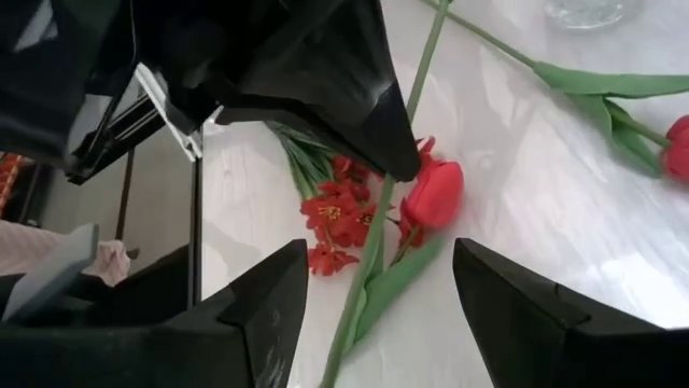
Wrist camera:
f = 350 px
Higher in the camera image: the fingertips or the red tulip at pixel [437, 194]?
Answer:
In the camera image, the red tulip at pixel [437, 194] appears higher than the fingertips.
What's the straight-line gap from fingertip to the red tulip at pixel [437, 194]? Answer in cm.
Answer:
It's 12.1 cm.
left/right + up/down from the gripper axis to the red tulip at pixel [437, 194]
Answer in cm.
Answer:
The alignment correction needed for the red tulip at pixel [437, 194] in the gripper frame is 4.5 cm to the right and 2.1 cm down.
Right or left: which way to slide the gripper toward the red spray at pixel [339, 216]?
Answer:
Left, as far as I can tell.
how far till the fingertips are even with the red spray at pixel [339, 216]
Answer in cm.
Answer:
11.3 cm.
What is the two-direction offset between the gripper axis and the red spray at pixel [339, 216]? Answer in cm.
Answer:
The gripper should go 1.7 cm to the left and 3.7 cm down.
